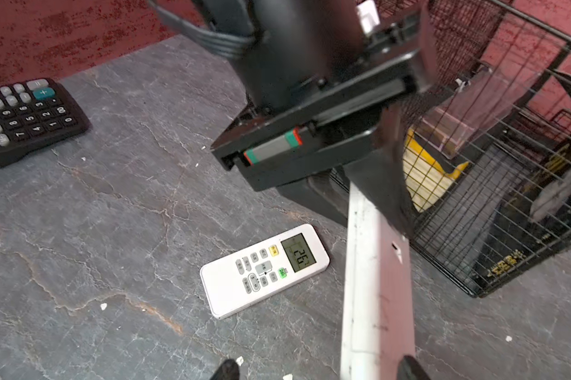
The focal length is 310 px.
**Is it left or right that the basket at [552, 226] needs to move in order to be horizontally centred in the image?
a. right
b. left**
b.

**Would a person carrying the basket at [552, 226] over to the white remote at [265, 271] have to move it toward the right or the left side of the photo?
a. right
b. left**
b.

